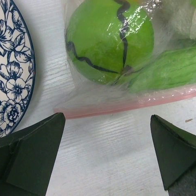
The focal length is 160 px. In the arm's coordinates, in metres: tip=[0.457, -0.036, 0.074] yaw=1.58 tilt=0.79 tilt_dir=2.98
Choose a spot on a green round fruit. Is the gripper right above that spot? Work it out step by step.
Green round fruit: at (105, 38)
Where the gripper would land: (101, 108)
Gap right in the image: about -0.005 m, ignoring height (the point only appears right of the landing spot because of the viewpoint)
Gap up in the image: about 0.065 m
Image right, in the arm's axes = (cos(yaw), sin(yaw)) = (cos(1.58), sin(1.58)) = (-0.009, 1.000)
Image up, in the arm's axes = (-sin(yaw), cos(yaw)) = (-1.000, -0.009)
Move = gap right * image right + gap up * image up = -0.005 * (-0.009, 1.000) + 0.065 * (-1.000, -0.009) = (-0.065, -0.006) m
Goal = tip + move = (0.457, -0.036) + (-0.065, -0.006) = (0.392, -0.042) m
Distance to move = sqrt((-0.065)^2 + (-0.006)^2) = 0.065 m
Lined up (within 0.02 m)? 0.065 >= 0.02, so no
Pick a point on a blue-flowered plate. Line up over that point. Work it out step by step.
Blue-flowered plate: at (2, 69)
Where the gripper would land: (101, 108)
Gap right in the image: about -0.109 m
Gap up in the image: about 0.045 m
Image right, in the arm's axes = (cos(yaw), sin(yaw)) = (cos(1.58), sin(1.58)) = (-0.009, 1.000)
Image up, in the arm's axes = (-sin(yaw), cos(yaw)) = (-1.000, -0.009)
Move = gap right * image right + gap up * image up = -0.109 * (-0.009, 1.000) + 0.045 * (-1.000, -0.009) = (-0.044, -0.109) m
Goal = tip + move = (0.457, -0.036) + (-0.044, -0.109) = (0.413, -0.145) m
Distance to move = sqrt((-0.044)^2 + (-0.109)^2) = 0.118 m
Lined up before the move (within 0.02 m)? 0.118 >= 0.02, so no
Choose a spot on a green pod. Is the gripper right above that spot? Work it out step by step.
Green pod: at (182, 65)
Where the gripper would land: (101, 108)
Gap right in the image: about 0.080 m
Gap up in the image: about 0.051 m
Image right, in the arm's axes = (cos(yaw), sin(yaw)) = (cos(1.58), sin(1.58)) = (-0.009, 1.000)
Image up, in the arm's axes = (-sin(yaw), cos(yaw)) = (-1.000, -0.009)
Move = gap right * image right + gap up * image up = 0.080 * (-0.009, 1.000) + 0.051 * (-1.000, -0.009) = (-0.052, 0.080) m
Goal = tip + move = (0.457, -0.036) + (-0.052, 0.080) = (0.405, 0.044) m
Distance to move = sqrt((-0.052)^2 + 0.080^2) = 0.095 m
Lined up (within 0.02 m)? 0.095 >= 0.02, so no
